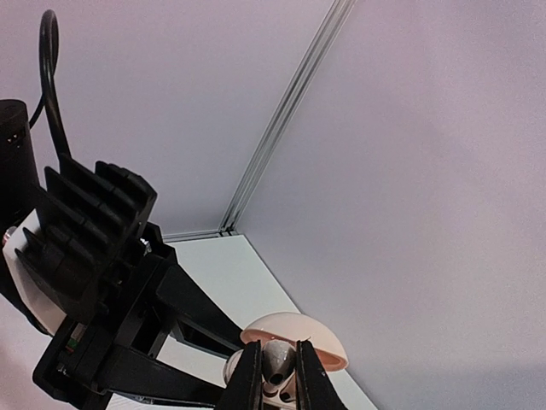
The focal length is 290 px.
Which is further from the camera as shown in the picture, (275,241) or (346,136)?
(275,241)

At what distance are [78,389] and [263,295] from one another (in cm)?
61.0

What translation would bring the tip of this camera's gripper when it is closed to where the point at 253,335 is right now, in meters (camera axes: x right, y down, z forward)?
(-0.010, 0.002, 0.019)

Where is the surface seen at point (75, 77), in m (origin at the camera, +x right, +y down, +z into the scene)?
(-0.326, -0.207, 0.368)

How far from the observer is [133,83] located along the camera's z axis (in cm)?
44.6

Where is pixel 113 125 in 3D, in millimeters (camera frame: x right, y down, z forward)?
(-298, -147, 472)

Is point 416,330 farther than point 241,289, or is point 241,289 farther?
point 241,289

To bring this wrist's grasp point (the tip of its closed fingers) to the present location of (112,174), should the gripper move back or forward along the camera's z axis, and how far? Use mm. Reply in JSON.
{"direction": "back", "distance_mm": 32}

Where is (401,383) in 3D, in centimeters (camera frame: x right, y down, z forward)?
(26.9, 38.0, 49.5)

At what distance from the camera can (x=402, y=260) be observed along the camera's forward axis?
1.672ft

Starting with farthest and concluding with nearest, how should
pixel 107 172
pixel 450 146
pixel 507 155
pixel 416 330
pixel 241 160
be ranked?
pixel 241 160, pixel 416 330, pixel 450 146, pixel 507 155, pixel 107 172

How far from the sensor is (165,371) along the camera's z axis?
0.324ft

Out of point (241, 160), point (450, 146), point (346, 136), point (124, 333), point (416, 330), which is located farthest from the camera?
point (241, 160)

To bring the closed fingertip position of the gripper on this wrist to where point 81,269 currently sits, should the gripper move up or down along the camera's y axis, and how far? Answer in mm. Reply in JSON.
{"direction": "up", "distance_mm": 38}

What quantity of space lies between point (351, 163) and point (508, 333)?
0.46 m

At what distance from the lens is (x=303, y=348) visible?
84mm

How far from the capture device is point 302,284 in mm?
687

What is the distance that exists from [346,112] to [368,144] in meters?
0.09

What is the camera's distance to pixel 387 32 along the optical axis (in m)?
0.50

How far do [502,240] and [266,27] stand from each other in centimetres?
59.2

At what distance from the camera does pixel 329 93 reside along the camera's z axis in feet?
2.01

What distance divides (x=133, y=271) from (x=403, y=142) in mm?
509

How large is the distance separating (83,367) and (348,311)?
588 mm

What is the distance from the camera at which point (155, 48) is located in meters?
0.43

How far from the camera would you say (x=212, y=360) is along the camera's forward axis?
0.48 m

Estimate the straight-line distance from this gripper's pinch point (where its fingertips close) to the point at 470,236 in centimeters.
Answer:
46.1

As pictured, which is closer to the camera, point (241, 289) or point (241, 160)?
point (241, 289)
